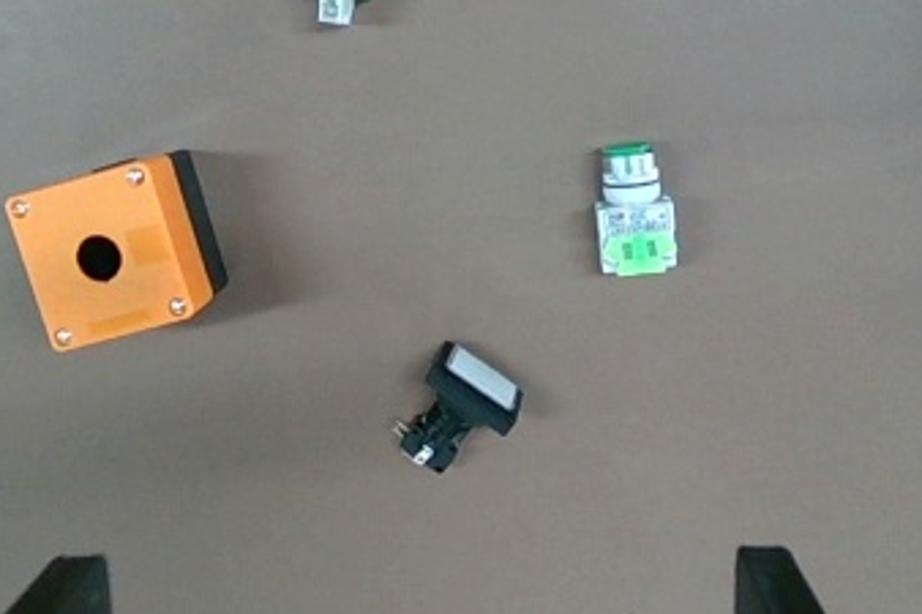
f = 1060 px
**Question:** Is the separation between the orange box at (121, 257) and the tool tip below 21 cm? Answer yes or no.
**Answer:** No.

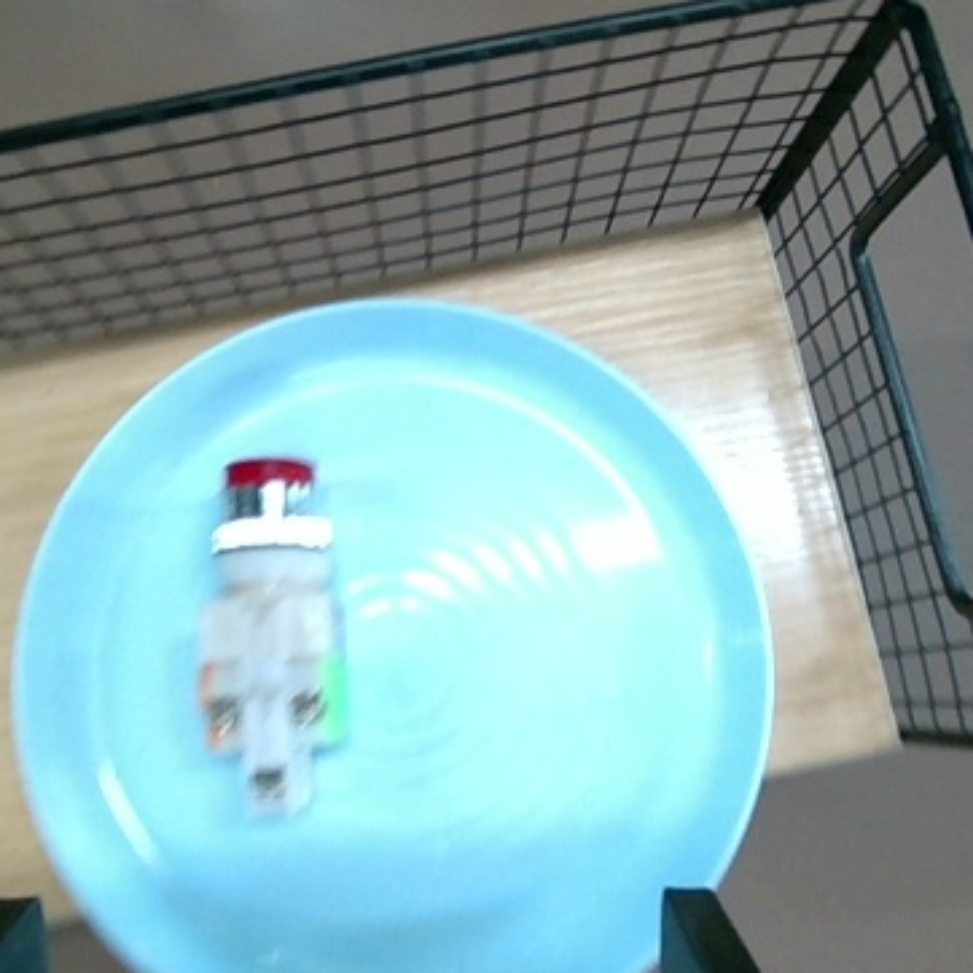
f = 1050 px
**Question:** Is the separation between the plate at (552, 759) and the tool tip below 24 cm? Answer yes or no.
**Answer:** Yes.

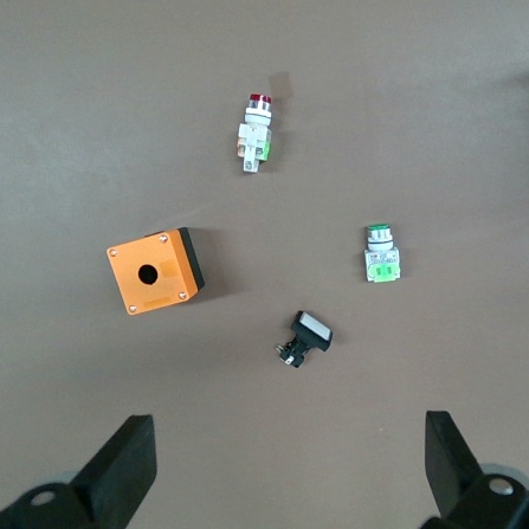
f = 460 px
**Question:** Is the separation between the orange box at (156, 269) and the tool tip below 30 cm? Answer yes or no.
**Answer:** No.

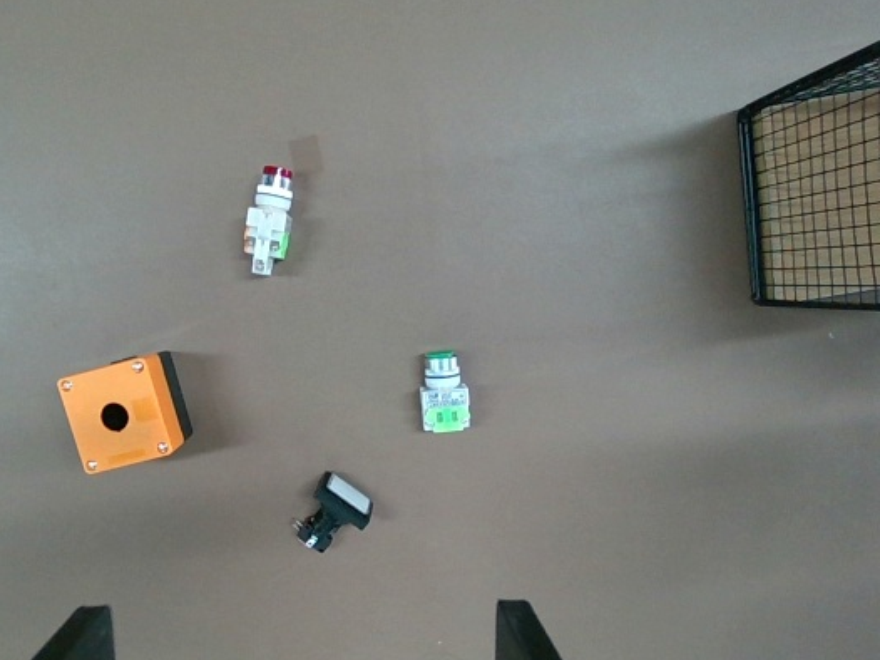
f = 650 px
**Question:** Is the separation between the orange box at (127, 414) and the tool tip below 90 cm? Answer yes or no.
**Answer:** Yes.

